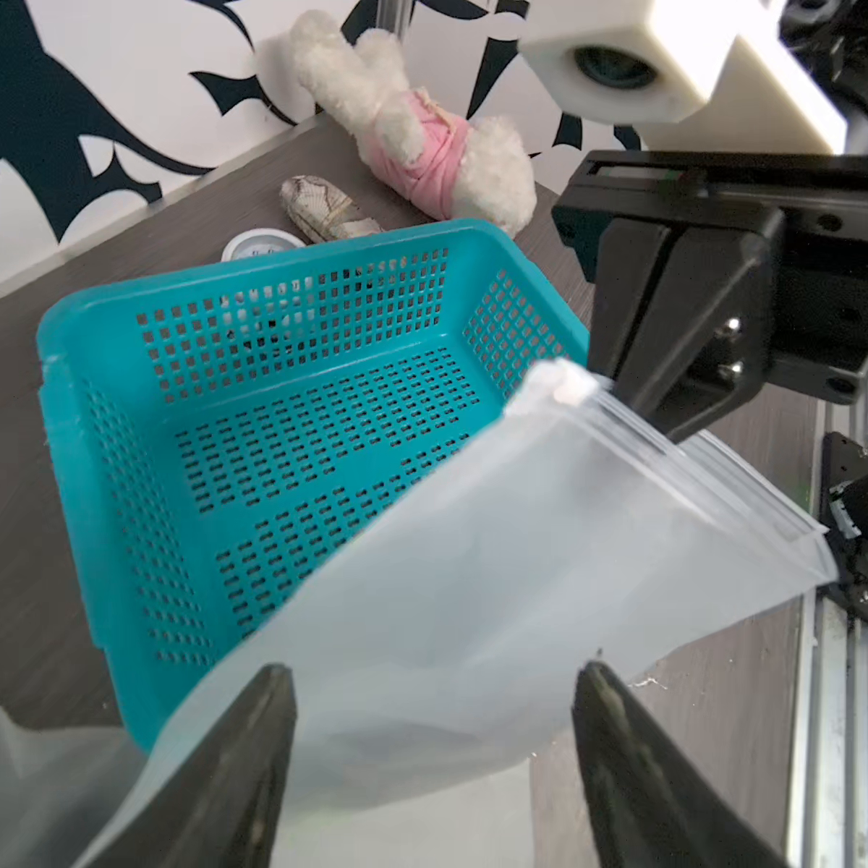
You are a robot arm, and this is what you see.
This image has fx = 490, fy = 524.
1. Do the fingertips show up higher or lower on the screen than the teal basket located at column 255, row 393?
lower
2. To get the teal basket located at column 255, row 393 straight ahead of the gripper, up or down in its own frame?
down
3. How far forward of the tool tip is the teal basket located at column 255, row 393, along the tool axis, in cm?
roughly 30.9cm
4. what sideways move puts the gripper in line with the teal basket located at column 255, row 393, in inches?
5.6in to the left
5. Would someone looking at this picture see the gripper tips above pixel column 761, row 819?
yes
